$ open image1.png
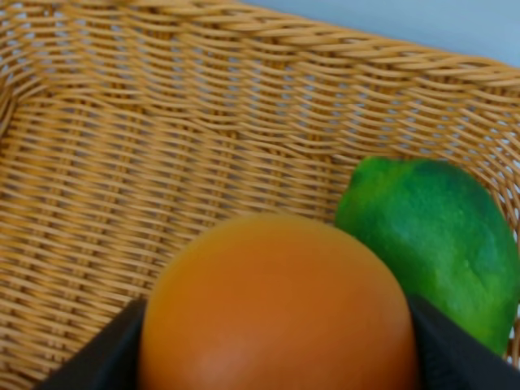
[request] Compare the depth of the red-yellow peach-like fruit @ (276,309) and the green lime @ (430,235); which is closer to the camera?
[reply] the red-yellow peach-like fruit
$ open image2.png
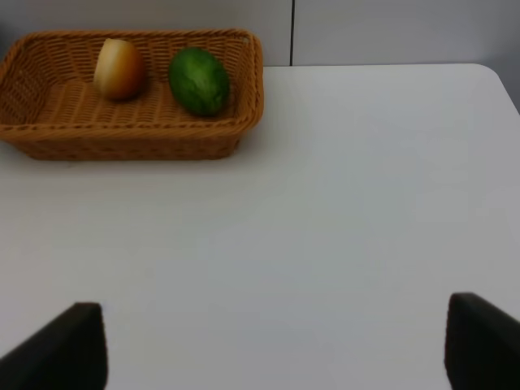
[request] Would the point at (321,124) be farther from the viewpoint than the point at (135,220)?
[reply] yes
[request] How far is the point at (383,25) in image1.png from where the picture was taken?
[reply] about 22.1 cm
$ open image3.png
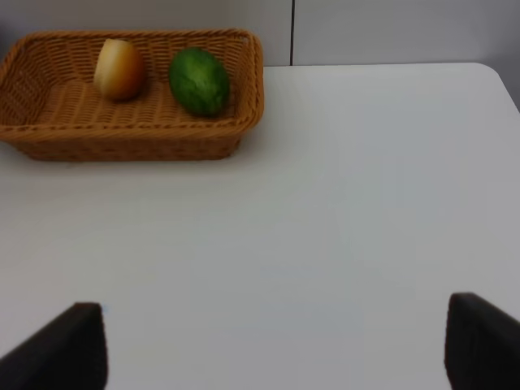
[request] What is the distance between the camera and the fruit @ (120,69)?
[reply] about 57.2 cm
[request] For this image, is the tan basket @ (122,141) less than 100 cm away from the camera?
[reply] yes
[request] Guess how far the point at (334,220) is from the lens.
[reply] about 48.7 cm
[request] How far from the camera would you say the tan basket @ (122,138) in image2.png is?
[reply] about 49.0 cm
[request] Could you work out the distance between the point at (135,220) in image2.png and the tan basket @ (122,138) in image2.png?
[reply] about 8.3 cm
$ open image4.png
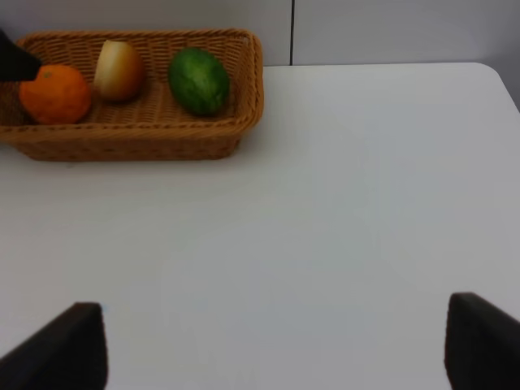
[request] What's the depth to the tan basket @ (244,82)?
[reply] about 59.4 cm
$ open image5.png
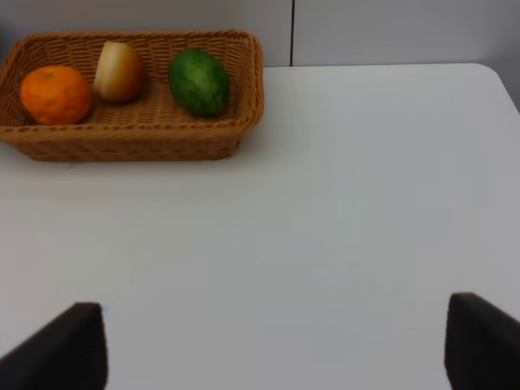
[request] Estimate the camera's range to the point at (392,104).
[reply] about 62.4 cm
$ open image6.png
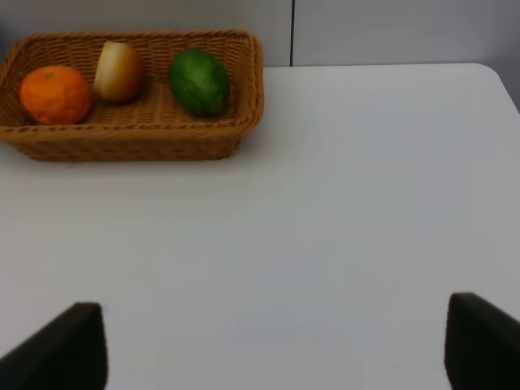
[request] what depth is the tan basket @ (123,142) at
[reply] about 50.9 cm
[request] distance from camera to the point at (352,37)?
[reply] about 65.5 cm
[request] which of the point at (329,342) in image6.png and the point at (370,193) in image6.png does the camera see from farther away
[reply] the point at (370,193) in image6.png
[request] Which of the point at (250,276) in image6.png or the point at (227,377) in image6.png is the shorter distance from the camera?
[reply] the point at (227,377) in image6.png
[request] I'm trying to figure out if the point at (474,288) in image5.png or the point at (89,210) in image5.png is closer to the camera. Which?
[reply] the point at (474,288) in image5.png
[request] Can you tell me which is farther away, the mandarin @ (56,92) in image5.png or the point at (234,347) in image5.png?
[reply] the mandarin @ (56,92) in image5.png
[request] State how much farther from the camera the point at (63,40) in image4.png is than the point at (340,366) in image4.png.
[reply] about 22.5 cm
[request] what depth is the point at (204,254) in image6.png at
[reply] about 46.1 cm
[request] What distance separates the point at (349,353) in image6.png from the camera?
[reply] about 39.0 cm
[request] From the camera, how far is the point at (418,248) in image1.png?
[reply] about 16.8 cm
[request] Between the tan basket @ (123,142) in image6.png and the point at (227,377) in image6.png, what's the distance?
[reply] about 26.2 cm
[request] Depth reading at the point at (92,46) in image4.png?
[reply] about 61.5 cm
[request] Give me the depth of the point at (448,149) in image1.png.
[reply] about 23.1 cm
